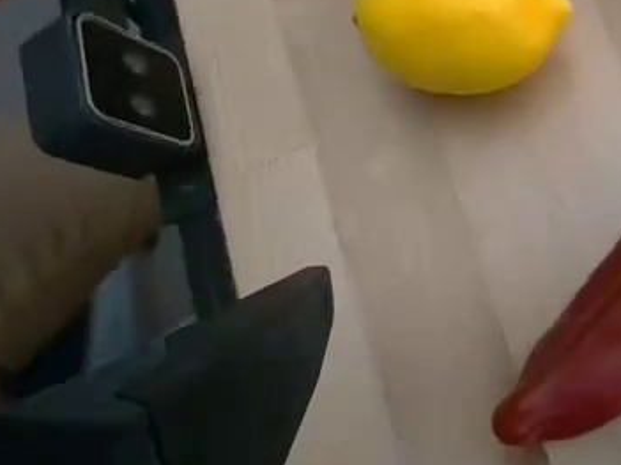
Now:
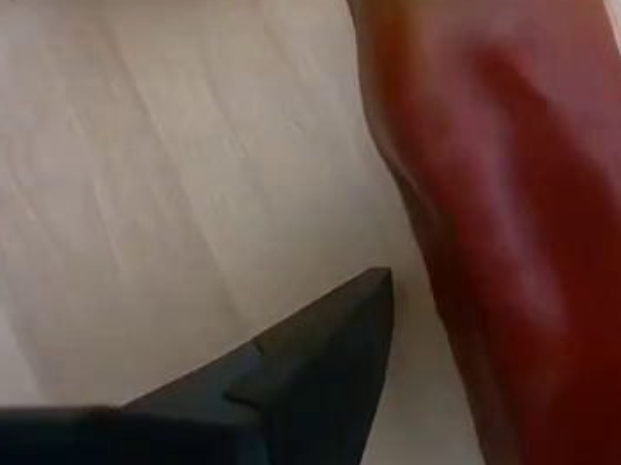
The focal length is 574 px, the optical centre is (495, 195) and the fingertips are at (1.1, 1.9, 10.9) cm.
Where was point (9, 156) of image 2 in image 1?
[377, 225]
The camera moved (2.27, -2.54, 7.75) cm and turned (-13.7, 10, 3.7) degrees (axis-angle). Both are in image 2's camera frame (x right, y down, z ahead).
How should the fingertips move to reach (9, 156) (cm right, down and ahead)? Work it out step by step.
Same point in image 1: (377, 225)
Lens distortion: small
With the camera's turn undone = (377, 225) rotated by (13.7, -10, -3.7) degrees = (262, 96)
Shift in x = 262 - 9 = 253 px
Pixels from centre = 262 - 495 = -233 px
Depth = (focal length * move right - pixels from centre * move ahead) / shift = (574 * 2.27 - (-233) * 7.75) / 253 = (1302.98 - (-1805.75)) / 253 = 3108.73 / 253 = 12.3 cm
Right of the camera ~ -10.6 cm
Down from the camera ~ -0.8 cm
Offset = (right, down, depth) - fingertips = (-10.6, -0.8, 12.3) - (1.1, 1.9, 10.9) = (-11.7, -2.7, 1.4) cm
Between the fingers? no
